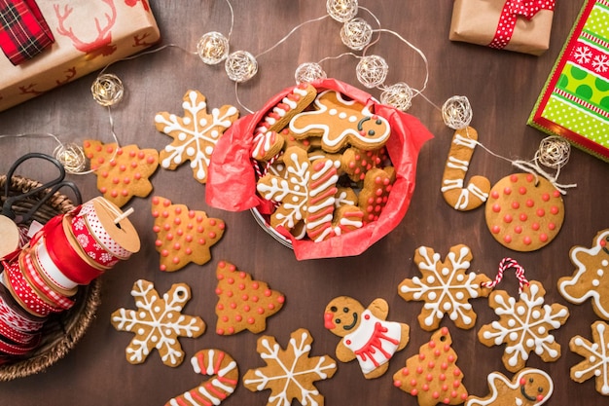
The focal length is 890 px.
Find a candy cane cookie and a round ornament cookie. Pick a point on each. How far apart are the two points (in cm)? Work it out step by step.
Candy cane cookie: at (459, 172), depth ≈ 91.7 cm
Round ornament cookie: at (524, 212), depth ≈ 91.8 cm
Difference in the image plane ≈ 7.9 cm
Depth difference = 91.8 − 91.7 = 0.1 cm
Total distance = √(difference in the image plane² + depth difference²) = √(7.9² + 0.1²) = 7.9 cm
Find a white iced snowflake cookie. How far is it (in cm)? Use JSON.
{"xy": [445, 287], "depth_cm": 91.7}
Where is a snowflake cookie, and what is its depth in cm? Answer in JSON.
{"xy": [158, 322], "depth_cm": 91.4}
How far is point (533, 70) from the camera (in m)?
0.93
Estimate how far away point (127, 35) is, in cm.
87.1
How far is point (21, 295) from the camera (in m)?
0.83
